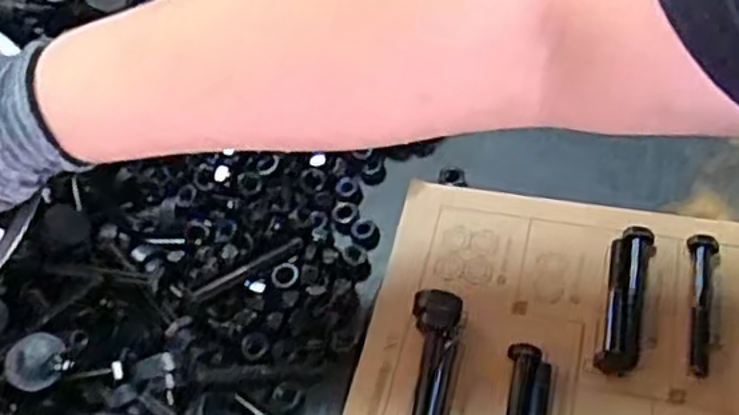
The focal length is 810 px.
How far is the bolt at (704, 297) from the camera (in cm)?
43.0
